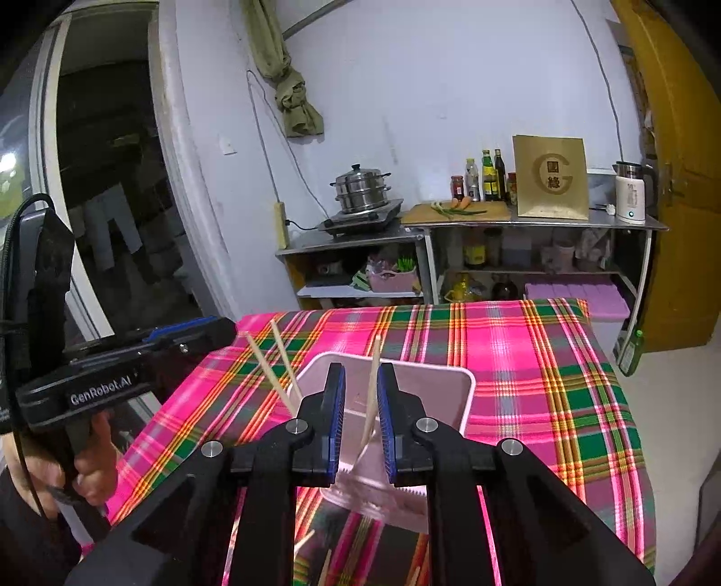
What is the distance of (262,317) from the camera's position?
0.678 metres

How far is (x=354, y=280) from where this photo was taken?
1.310 m

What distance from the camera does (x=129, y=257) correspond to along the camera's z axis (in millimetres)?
2151

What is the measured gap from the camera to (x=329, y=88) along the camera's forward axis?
4.049 ft

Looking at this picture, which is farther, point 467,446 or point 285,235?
point 285,235

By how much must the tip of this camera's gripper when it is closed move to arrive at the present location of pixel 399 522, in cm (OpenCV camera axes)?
(3.8, 17.3, 7.1)

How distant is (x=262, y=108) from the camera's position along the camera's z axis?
3.716 feet

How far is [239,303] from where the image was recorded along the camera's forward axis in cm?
121.9

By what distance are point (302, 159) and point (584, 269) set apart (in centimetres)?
167.4

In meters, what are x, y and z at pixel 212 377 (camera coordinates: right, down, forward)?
(-0.298, 0.154, 0.496)

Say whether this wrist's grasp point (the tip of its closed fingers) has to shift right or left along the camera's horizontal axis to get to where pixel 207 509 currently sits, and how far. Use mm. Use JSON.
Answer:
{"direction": "left", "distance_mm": 36}

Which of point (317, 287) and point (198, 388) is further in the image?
point (317, 287)

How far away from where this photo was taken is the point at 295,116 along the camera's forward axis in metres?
1.292

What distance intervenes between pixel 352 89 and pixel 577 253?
146.4 centimetres

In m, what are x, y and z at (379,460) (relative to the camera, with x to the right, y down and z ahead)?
(0.017, 0.126, 0.197)

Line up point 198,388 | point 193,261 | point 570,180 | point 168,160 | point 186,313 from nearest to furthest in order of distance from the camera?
point 198,388
point 570,180
point 168,160
point 193,261
point 186,313

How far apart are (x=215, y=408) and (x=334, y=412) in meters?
0.437

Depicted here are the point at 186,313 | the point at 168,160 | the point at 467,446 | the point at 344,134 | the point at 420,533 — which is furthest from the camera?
the point at 186,313

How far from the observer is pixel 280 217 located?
1293 mm

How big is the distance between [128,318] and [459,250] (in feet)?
10.231

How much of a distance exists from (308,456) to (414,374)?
0.166 metres

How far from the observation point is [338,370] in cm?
11.2

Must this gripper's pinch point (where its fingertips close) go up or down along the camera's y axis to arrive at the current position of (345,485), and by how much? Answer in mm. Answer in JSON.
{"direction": "down", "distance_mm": 116}

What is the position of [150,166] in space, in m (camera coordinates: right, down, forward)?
(-2.195, -1.436, 2.039)

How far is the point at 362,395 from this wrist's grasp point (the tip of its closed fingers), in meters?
0.135

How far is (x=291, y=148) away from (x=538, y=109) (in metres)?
1.362

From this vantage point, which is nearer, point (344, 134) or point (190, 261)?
point (344, 134)
